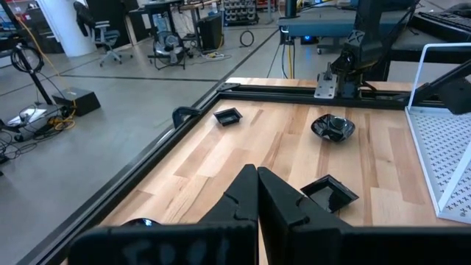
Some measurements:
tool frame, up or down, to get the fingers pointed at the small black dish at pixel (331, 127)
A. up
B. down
B
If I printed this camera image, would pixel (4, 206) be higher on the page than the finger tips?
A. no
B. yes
A
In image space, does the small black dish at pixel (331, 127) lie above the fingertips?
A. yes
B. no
A
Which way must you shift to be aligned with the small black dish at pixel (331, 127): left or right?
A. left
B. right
B
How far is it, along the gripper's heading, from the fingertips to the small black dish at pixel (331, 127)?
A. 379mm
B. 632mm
A
